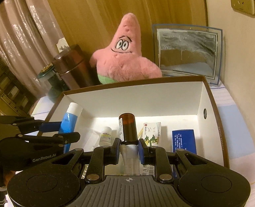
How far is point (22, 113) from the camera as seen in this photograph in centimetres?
154.7

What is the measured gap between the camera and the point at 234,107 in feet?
0.821

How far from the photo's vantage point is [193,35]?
0.282 meters

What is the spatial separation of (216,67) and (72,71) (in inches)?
17.36

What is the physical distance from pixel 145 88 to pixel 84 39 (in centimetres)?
30.1

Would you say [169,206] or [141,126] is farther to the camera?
[141,126]

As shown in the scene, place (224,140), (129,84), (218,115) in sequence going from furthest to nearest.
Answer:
(129,84), (218,115), (224,140)

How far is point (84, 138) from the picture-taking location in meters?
0.326

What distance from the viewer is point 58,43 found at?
0.925 m

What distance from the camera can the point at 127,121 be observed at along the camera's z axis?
151mm

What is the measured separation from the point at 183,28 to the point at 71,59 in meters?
0.349

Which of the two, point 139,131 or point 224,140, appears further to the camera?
point 139,131

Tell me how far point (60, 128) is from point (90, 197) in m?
0.201

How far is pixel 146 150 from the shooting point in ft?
0.327

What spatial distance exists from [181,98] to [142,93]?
0.084 metres

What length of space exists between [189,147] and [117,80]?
0.816ft

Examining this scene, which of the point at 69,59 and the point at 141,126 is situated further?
the point at 69,59

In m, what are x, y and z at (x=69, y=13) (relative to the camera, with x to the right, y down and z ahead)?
(-0.195, -0.306, 0.304)

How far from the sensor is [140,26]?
0.344 meters

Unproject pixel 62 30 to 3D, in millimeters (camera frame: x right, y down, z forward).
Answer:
(-232, -268, 345)

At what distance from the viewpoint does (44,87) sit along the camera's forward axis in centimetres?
41.7

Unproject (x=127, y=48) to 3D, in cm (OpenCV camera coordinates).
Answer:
(0.0, -15.7, 32.7)

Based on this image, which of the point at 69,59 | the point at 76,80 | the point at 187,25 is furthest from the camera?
the point at 76,80
